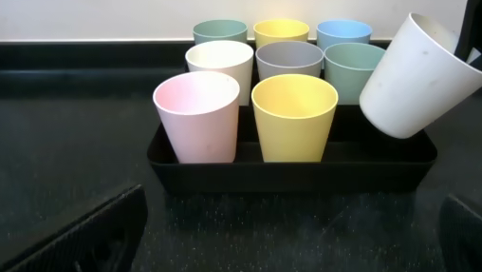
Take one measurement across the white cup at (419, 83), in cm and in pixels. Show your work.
Real span: about 6.2 cm
Endpoints: (382, 58), (453, 106)
Apparent span = sqrt((453 - 382)^2 + (106 - 58)^2) = 86 px
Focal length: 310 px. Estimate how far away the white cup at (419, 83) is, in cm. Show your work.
Distance = focal length * real span / apparent span = 310 * 6.2 / 86 = 22.3 cm
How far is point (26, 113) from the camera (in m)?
0.41
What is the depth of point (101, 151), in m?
0.34
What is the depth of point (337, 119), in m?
0.33
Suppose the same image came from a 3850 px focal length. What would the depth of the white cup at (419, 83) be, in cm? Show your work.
Distance = focal length * real span / apparent span = 3850 * 6.2 / 86 = 277.6 cm
